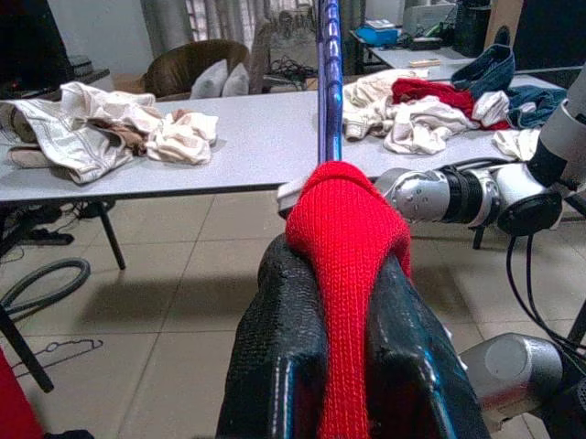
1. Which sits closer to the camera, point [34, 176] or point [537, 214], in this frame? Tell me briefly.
That would be point [537, 214].
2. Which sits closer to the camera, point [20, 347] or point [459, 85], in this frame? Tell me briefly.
That would be point [459, 85].
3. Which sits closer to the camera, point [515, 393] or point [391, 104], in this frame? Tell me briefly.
That would be point [515, 393].
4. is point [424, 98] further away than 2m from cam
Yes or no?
no
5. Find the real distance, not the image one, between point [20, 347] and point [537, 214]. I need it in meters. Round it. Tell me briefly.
Straight line: 1.24m.
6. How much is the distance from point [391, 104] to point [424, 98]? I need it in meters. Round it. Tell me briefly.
They're about 0.08m apart.
